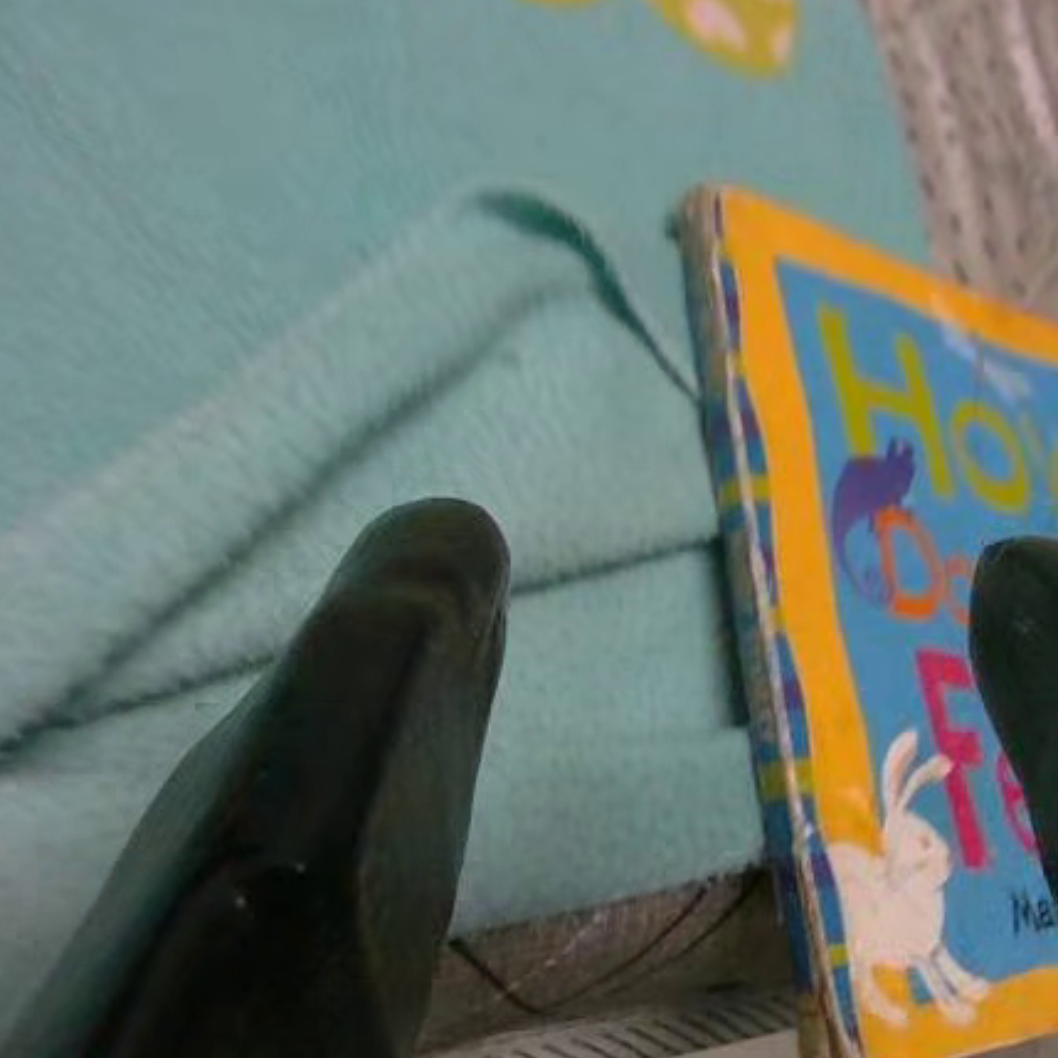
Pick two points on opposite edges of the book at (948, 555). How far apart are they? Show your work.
Actual size ≈ 18.4 cm
Edge pixels: (906, 263), (1019, 1040)
Size in the image = √((1019 - 906)² + (1040 - 263)²) = 785 px
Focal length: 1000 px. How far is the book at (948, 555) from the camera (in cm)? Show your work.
Depth = focal length × actual size / size in the image = 1000 × 18.4 / 785 = 23.4 cm
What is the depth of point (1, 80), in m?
0.15
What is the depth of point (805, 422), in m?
0.22
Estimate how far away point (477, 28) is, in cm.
22.3
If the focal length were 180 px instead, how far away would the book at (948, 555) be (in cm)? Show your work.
Depth = focal length × actual size / size in the image = 180 × 18.4 / 785 = 4.2 cm
